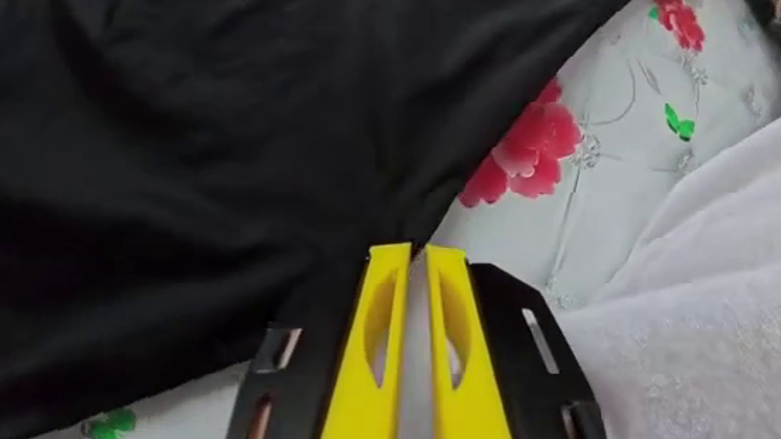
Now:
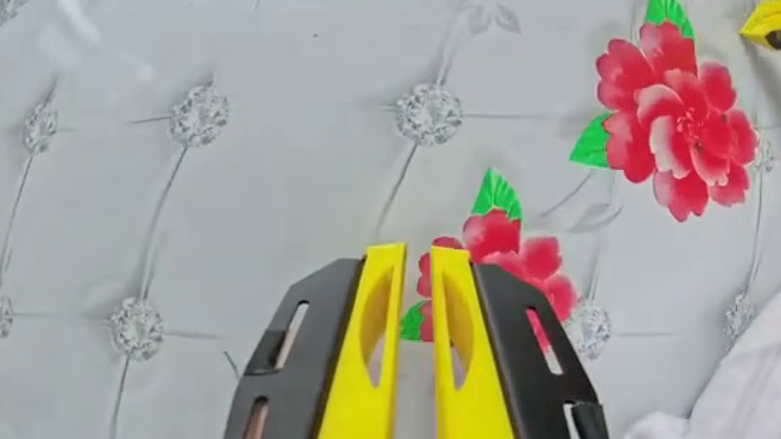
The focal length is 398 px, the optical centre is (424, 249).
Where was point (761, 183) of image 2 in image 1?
[582, 180]
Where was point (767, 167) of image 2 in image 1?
[592, 165]
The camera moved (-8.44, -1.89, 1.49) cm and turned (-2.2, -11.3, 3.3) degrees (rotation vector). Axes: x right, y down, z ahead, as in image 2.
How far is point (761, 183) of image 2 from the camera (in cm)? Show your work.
Same point in image 1: (582, 180)
Lens distortion: too large to triangulate
Depth ≈ 22.4 cm
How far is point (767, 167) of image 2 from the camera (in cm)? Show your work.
Same point in image 1: (592, 165)
Lens distortion: too large to triangulate
Depth ≈ 22.6 cm
